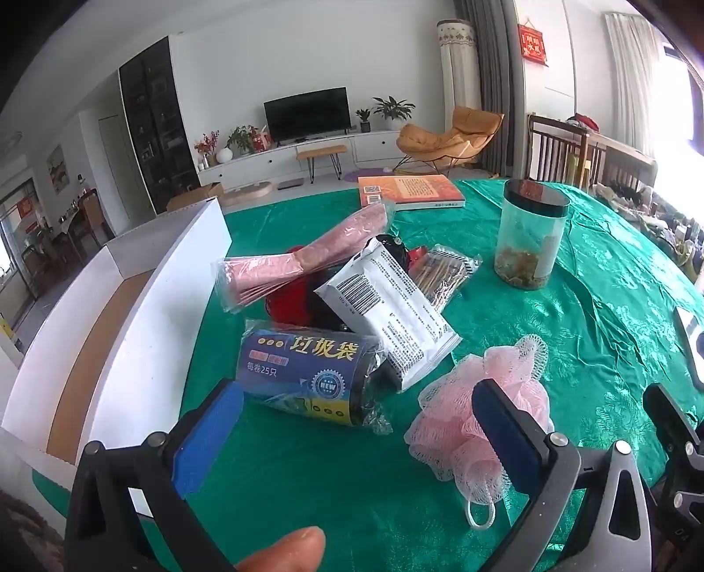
Prompt: The surface at (339, 106) — depth?
Response: 229 centimeters.

Prompt: Compute the norm of the vector from the surface at (331, 333) to the surface at (339, 106).
Response: 292 centimeters.

Prompt: Looking at this photo, what's the depth of the surface at (331, 333)?
Response: 22 centimeters.

Prompt: From the camera, how far is the surface at (366, 405)?
Response: 19 centimeters.

Prompt: The surface at (394, 349) and the surface at (415, 173): which is further from the camera?
Response: The surface at (415, 173).

